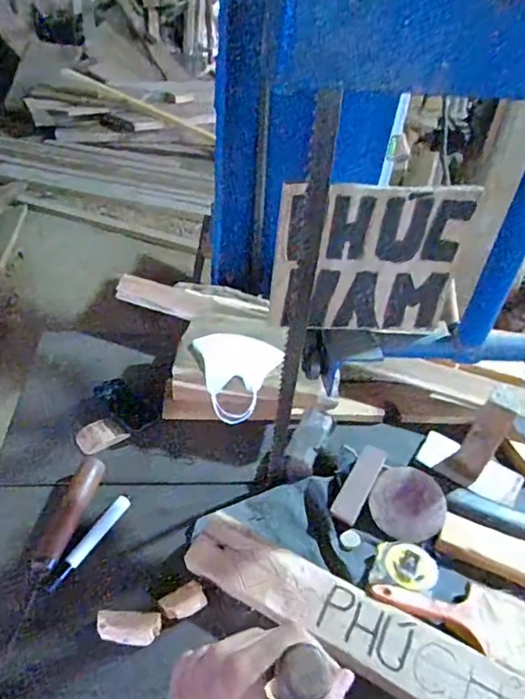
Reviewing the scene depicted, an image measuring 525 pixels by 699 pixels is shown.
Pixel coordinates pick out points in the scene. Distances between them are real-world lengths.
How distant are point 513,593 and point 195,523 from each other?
1.227 ft

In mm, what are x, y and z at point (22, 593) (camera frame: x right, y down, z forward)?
(-253, 258, 528)

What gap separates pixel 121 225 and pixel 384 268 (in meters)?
2.118

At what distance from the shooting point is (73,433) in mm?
706

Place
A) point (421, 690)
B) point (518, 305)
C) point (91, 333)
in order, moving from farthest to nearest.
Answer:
point (518, 305), point (91, 333), point (421, 690)

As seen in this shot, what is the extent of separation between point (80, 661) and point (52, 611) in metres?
0.059

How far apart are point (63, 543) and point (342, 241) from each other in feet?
1.458

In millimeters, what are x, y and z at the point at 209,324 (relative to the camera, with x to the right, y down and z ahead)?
(-82, -37, 818)

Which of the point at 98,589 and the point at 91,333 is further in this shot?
the point at 91,333

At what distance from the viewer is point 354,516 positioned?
0.640 metres

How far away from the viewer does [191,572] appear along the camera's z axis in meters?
0.563

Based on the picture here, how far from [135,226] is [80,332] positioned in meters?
1.663

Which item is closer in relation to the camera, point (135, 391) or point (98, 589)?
point (98, 589)

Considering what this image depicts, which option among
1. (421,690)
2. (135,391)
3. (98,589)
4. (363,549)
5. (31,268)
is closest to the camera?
(421,690)

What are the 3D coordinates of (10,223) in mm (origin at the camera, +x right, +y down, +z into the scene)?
(-1023, -508, 2142)

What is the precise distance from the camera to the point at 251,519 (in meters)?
0.639

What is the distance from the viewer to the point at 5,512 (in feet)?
1.995

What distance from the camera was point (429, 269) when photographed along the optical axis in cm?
52.4

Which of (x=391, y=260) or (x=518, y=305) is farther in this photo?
(x=518, y=305)

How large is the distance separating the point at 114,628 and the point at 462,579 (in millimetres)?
393

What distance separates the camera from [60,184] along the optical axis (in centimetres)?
265.7

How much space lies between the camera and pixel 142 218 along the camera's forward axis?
2501 mm

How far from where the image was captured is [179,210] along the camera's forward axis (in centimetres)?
257.2
